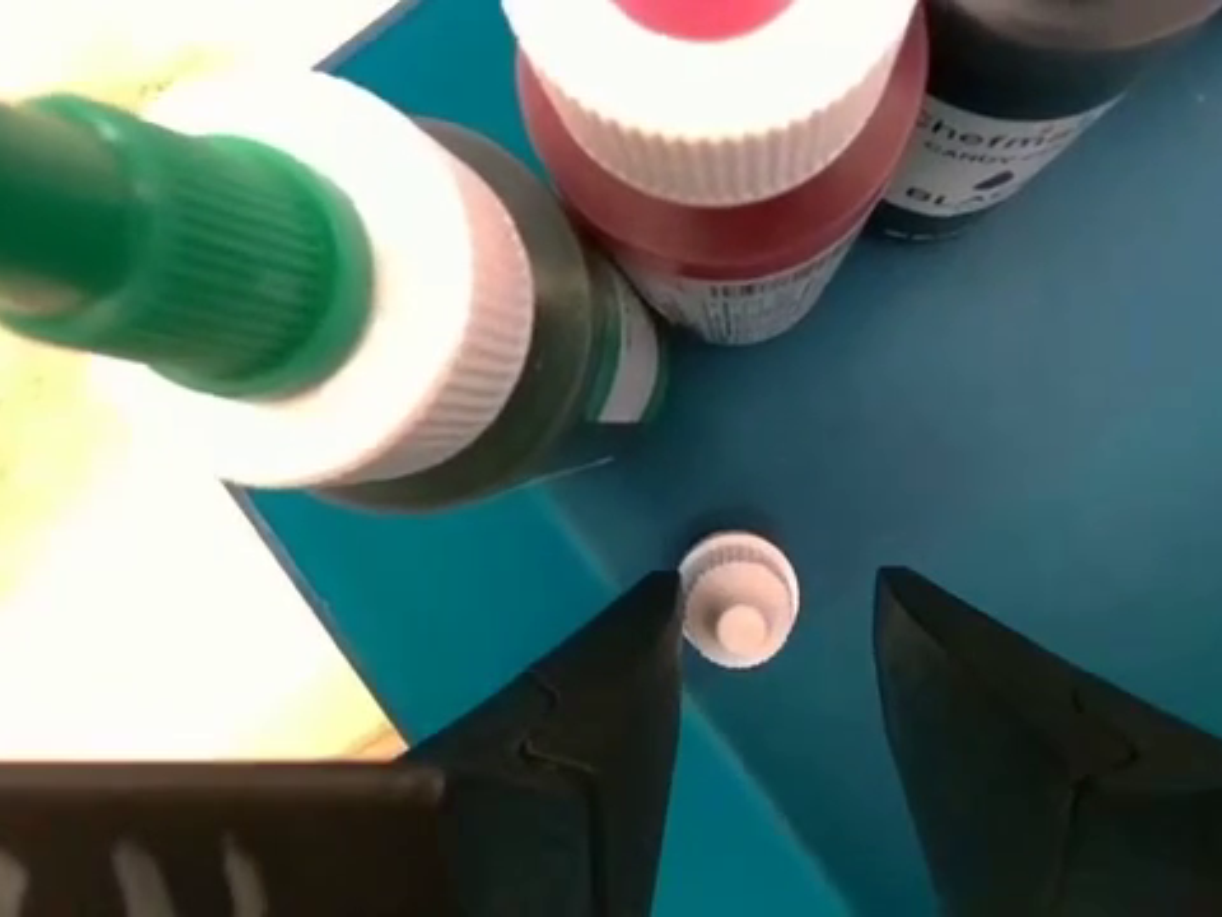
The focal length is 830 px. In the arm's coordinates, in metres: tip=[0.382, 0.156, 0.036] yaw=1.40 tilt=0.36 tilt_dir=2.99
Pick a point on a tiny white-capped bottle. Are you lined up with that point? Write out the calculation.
Tiny white-capped bottle: pixel (737, 599)
Where the gripper would land: (777, 595)
Error right in the image ~ -0.006 m
Error up in the image ~ -0.001 m
Image right, in the arm's axes = (cos(yaw), sin(yaw)) = (cos(1.40), sin(1.40)) = (0.170, 0.985)
Image up, in the arm's axes = (-sin(yaw), cos(yaw)) = (-0.985, 0.170)
Move = error right * image right + error up * image up = -0.006 * (0.170, 0.985) + (-0.001) * (-0.985, 0.170) = (0.000, -0.006) m
New position = tip + move = (0.382, 0.156) + (0.000, -0.006) = (0.382, 0.150) m
Distance to move = sqrt(0.000**2 + (-0.006)**2) = 0.006 m
Lined up (within 0.02 m)? 0.006 < 0.02, so yes
